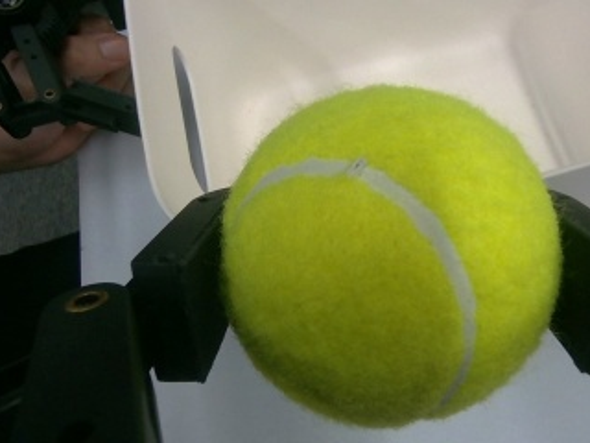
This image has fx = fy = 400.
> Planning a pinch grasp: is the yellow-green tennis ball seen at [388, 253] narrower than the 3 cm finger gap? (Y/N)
N
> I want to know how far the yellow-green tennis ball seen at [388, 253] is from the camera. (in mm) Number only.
62
